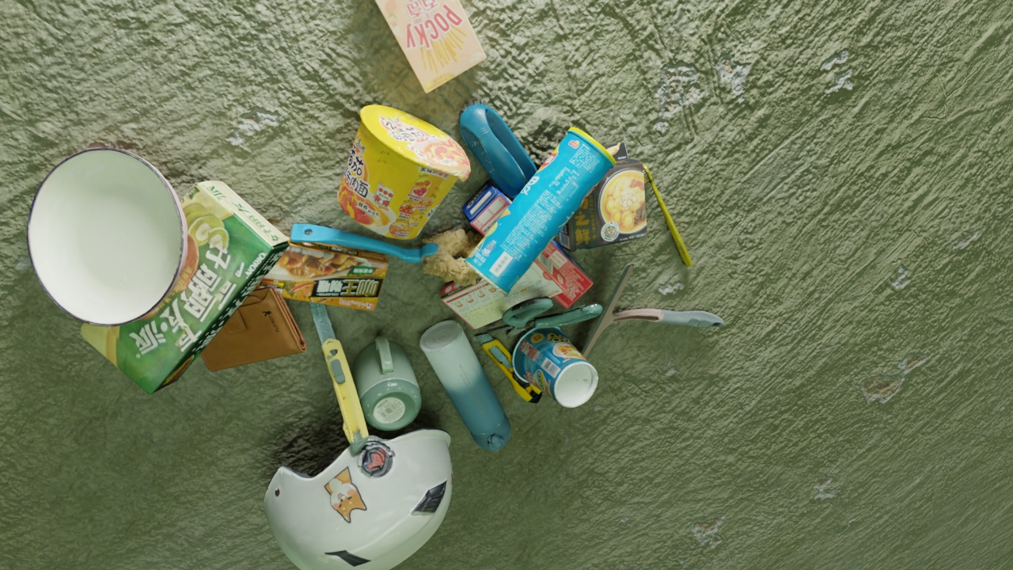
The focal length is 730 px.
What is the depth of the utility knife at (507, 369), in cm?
109.6
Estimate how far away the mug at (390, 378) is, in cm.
98.6
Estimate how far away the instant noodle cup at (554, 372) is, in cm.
105.2
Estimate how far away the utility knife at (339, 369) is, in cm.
94.6
